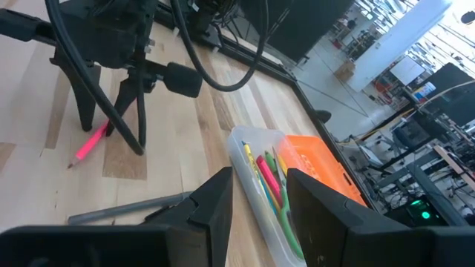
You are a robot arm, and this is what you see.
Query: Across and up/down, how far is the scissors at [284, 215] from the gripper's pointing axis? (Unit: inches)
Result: 2.1 inches to the right, 6.6 inches down
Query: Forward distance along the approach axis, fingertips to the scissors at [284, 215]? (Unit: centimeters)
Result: 18.1 centimeters
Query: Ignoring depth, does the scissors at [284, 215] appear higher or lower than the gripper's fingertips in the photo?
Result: lower
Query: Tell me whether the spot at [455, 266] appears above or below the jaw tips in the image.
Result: below
